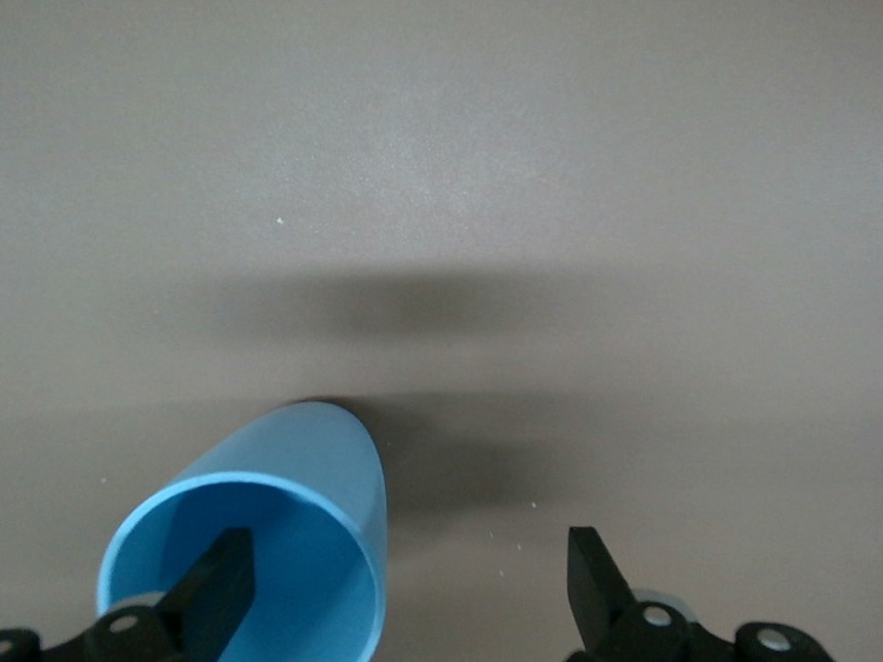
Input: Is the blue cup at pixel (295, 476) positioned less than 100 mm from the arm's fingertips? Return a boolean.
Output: True
